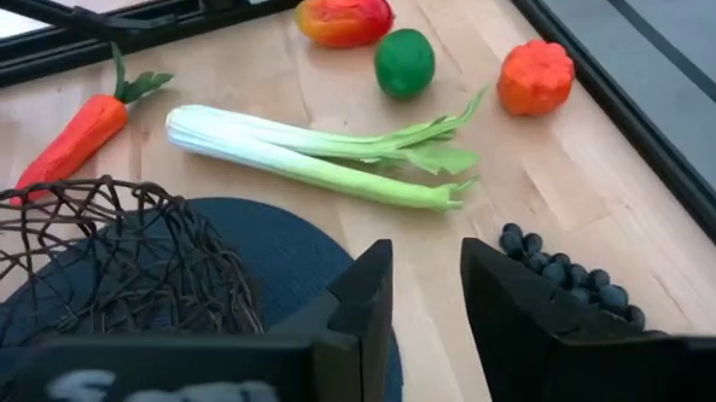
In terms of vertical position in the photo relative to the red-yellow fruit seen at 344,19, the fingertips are further down.
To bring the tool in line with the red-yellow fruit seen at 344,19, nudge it left.
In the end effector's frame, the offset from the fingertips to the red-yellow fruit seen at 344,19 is 2.4 inches to the left, 3.1 inches up and 15.4 inches forward.
